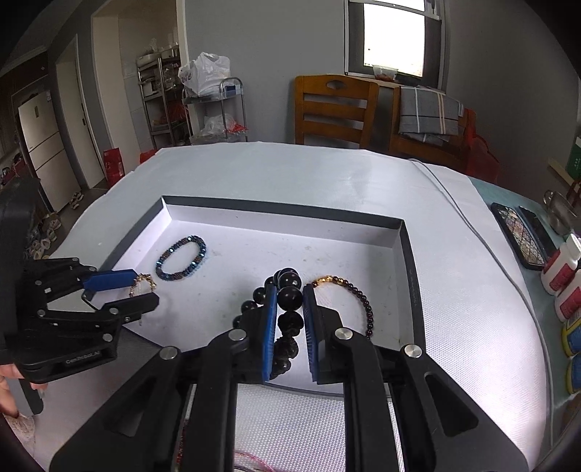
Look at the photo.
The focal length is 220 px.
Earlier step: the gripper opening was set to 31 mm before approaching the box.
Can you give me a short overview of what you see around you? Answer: I see a white-topped table holding a shallow white box with a dark rim, and beaded jewelry lies inside it. Black gripper parts reach into view from the left and the bottom. Behind the table are wooden chairs, a window, and a metal shelf against grey walls.
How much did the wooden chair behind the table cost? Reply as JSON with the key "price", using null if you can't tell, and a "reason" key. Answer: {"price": null, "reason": "I can't tell what the chair cost from a photo."}
In this image, is the point at (142, 284) over 4.3 inches away from the camera? Answer: yes
Camera distance of the point at (329, 226) (inches)? Answer: 9.2
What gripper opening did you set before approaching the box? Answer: I set the gripper opening to 31 mm.
Is the point at (291, 60) nearer the camera than the point at (211, 240) is? Answer: no
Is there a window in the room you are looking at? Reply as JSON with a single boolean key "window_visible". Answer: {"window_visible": true}
